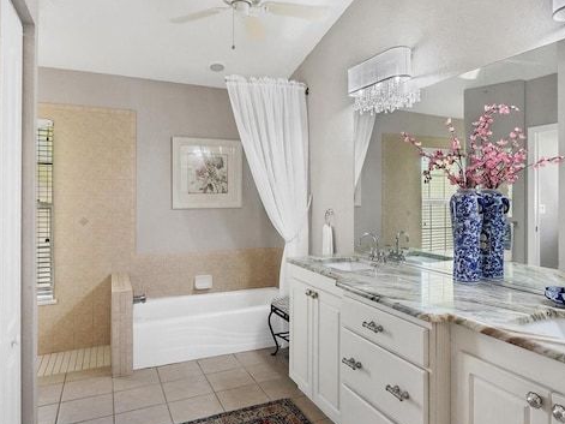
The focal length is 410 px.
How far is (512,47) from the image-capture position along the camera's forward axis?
78.0 inches

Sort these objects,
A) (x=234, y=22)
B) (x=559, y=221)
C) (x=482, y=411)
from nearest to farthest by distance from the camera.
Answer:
1. (x=482, y=411)
2. (x=559, y=221)
3. (x=234, y=22)

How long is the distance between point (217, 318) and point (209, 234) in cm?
98

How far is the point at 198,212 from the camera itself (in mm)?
4355

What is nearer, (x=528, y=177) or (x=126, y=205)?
(x=528, y=177)

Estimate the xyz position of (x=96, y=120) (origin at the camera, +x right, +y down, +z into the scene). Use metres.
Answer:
(-1.74, -0.86, 3.95)

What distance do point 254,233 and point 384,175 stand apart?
79.8 inches

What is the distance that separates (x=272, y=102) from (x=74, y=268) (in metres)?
2.36

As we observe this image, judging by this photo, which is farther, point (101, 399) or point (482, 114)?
point (101, 399)

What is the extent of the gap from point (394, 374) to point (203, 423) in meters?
1.44

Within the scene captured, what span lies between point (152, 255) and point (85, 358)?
104 centimetres

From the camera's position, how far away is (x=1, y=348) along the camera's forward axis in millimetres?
1532

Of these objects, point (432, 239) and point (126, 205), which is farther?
point (126, 205)

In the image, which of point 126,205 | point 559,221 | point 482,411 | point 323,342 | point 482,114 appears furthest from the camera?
point 126,205

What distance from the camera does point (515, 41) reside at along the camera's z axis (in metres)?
1.97

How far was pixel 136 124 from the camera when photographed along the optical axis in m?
4.09

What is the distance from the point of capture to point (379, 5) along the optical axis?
9.50 feet

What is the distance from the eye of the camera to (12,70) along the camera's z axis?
1.74 meters

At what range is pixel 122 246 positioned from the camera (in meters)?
4.08

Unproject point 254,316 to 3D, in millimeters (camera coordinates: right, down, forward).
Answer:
(-248, 957, 3878)

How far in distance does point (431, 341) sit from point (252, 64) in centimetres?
312

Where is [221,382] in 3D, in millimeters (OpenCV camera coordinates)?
(-458, 1287, 3223)

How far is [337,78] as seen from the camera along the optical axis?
11.2 ft
